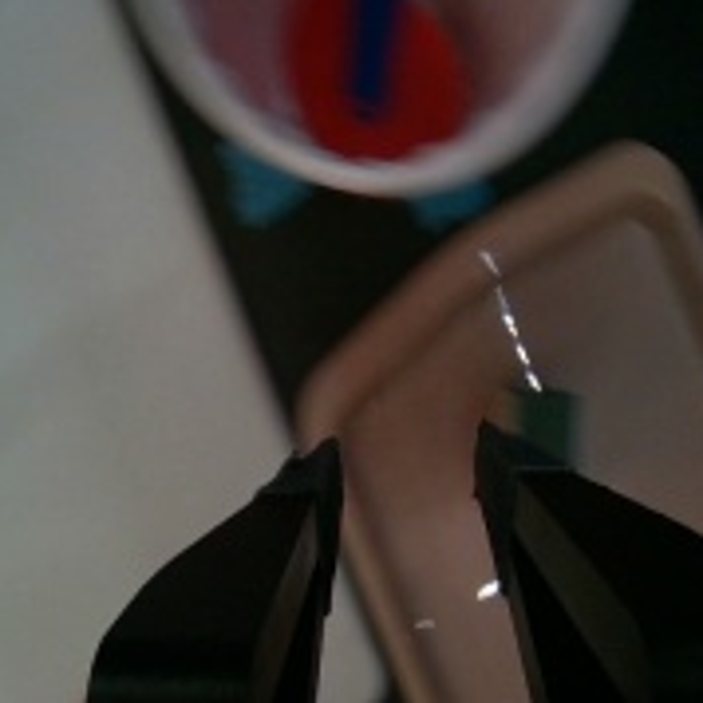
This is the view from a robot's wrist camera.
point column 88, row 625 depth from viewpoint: 24 centimetres
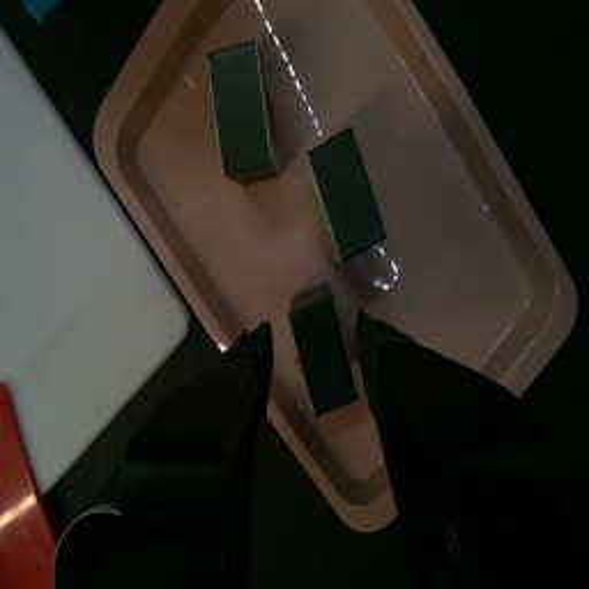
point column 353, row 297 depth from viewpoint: 21 centimetres
